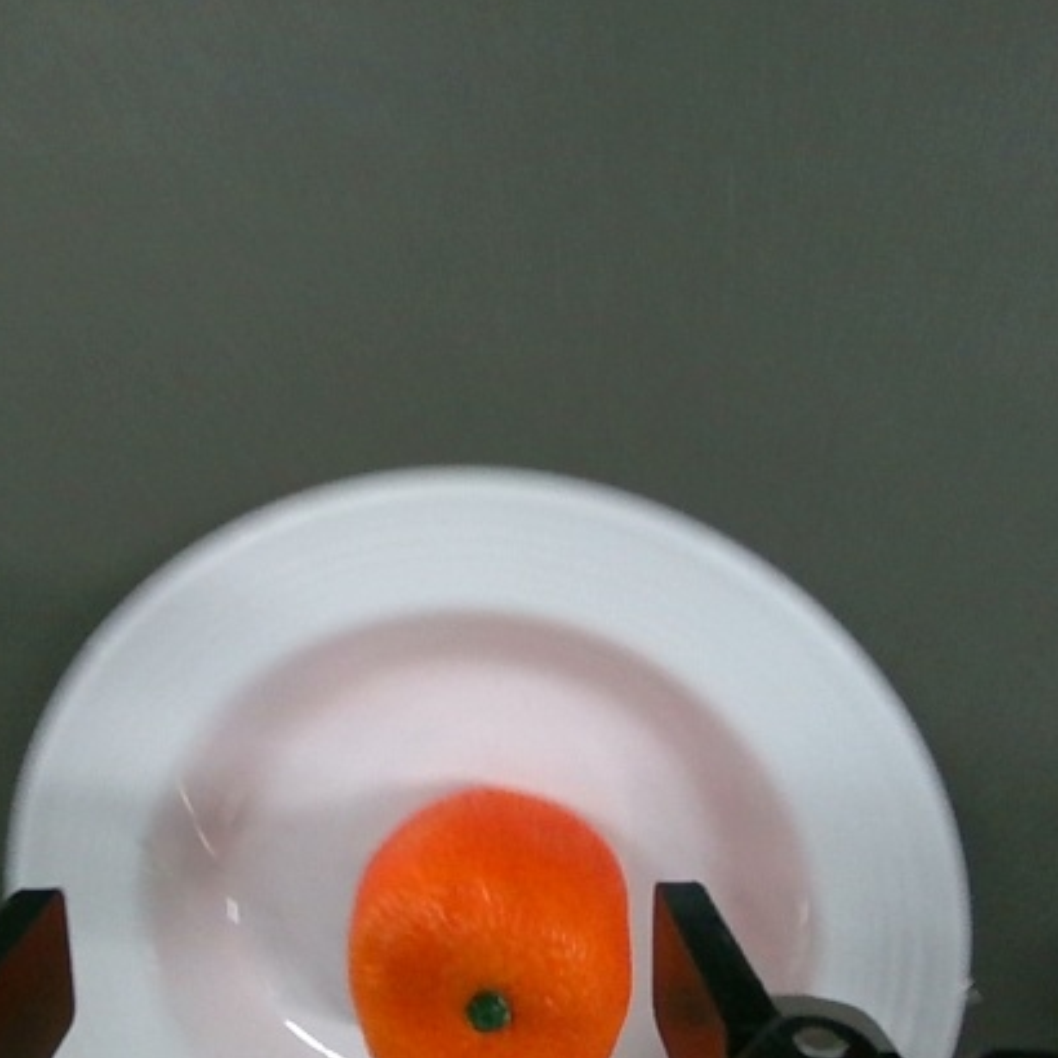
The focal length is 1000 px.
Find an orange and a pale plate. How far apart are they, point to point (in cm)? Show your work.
Orange: pixel (491, 948), depth: about 21.1 cm
Pale plate: pixel (370, 589), depth: about 24.3 cm
Difference across the image: about 8.0 cm
Depth difference = 24.3 - 21.1 = 3.2 cm
Total distance = sqrt(difference across the image^2 + depth difference^2) = sqrt(8.0^2 + 3.2^2) = 8.6 cm
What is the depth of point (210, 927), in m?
0.266
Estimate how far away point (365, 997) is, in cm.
22.2
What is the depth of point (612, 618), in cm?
23.7
